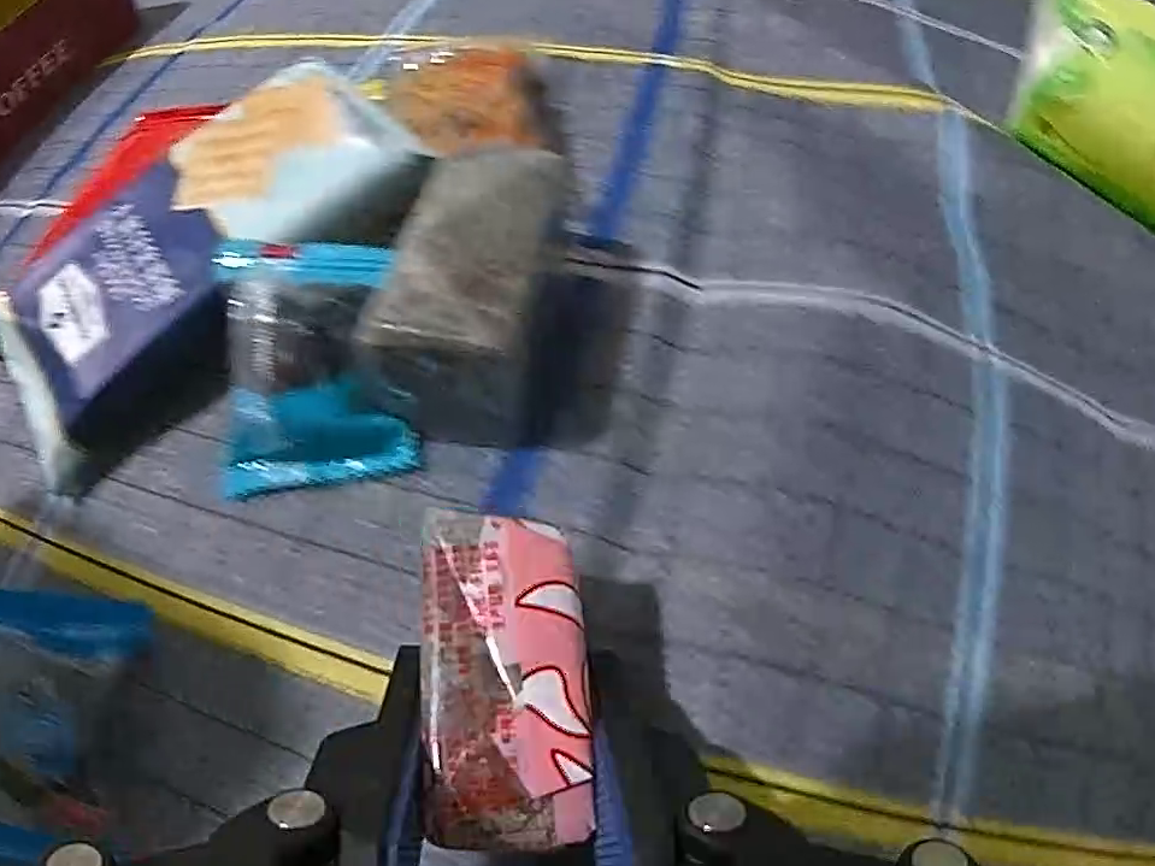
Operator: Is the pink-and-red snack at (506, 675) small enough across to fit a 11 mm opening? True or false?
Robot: false
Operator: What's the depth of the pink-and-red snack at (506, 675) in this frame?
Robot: about 98 mm
